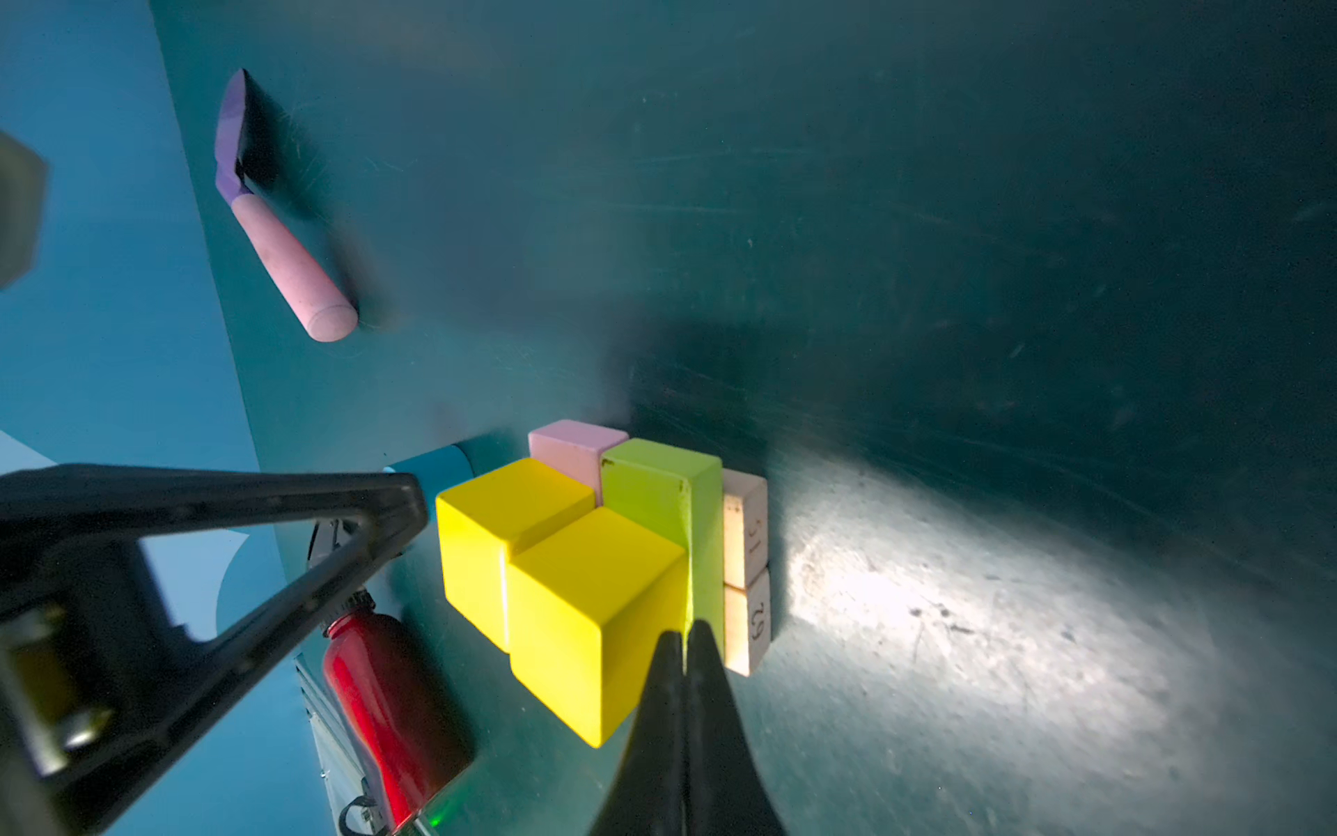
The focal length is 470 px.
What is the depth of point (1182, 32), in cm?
7.1
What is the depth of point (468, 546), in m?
0.116
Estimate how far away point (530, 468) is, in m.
0.137
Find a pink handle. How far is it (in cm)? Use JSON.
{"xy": [317, 303], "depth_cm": 25.3}
